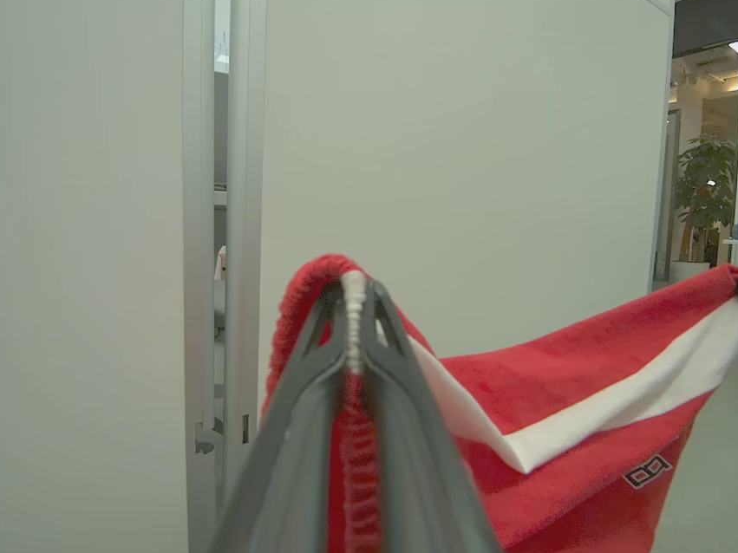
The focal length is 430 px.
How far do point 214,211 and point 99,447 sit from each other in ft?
0.876

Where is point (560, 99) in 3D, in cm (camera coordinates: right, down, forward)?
(34.1, -31.6, 76.5)

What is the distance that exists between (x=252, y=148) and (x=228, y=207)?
0.074m

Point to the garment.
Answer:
(538, 373)

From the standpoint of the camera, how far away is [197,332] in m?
0.445

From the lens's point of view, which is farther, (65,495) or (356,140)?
(356,140)

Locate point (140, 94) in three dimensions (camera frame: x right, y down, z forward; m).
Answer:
(-0.228, -0.184, 0.402)

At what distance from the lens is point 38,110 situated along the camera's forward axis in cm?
35.5

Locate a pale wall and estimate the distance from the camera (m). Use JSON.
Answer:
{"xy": [2, 233], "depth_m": 0.344}

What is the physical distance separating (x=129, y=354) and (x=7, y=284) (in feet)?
0.407

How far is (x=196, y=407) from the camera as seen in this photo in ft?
1.472

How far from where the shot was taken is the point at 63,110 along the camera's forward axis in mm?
366

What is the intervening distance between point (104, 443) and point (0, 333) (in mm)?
143

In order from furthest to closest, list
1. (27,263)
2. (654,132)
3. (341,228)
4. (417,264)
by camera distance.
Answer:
1. (654,132)
2. (417,264)
3. (341,228)
4. (27,263)

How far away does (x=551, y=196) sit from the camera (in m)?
0.765

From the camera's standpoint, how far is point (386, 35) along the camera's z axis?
0.561m

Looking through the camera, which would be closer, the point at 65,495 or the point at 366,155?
the point at 65,495

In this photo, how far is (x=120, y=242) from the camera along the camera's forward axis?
1.308 ft

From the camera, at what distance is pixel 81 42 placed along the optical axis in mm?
371
